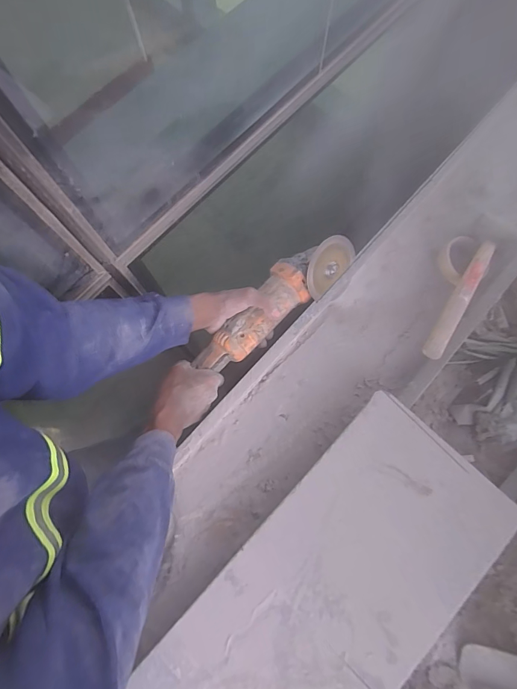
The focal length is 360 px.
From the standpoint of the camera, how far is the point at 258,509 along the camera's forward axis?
554 mm

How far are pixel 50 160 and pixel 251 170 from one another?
445 mm

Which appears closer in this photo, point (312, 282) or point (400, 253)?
point (312, 282)

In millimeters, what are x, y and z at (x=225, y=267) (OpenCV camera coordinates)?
(-71, -166, 776)

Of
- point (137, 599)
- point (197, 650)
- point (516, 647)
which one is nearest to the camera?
point (137, 599)

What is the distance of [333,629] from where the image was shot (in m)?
0.467

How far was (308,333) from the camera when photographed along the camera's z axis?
625mm

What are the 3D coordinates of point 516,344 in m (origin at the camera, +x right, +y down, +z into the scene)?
(0.493, -0.001, 0.688)

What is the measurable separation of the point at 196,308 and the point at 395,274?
36.6 centimetres

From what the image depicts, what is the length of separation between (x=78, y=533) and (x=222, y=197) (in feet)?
1.982

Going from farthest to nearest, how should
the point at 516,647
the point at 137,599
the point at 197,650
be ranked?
the point at 516,647 → the point at 197,650 → the point at 137,599

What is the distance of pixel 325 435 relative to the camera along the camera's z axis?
582 mm

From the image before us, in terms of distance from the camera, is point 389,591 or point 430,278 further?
point 430,278

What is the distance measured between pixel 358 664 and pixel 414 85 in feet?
2.931

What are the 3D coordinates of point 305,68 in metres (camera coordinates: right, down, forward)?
(0.067, -0.393, 0.512)

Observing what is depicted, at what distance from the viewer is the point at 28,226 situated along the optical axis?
1.107 ft

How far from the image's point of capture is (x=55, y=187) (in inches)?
12.98

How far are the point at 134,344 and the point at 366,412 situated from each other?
341mm

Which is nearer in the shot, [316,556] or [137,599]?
[137,599]

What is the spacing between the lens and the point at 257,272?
0.781m

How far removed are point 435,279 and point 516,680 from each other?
614 mm

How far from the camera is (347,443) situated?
525 mm

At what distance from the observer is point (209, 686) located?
1.494 ft
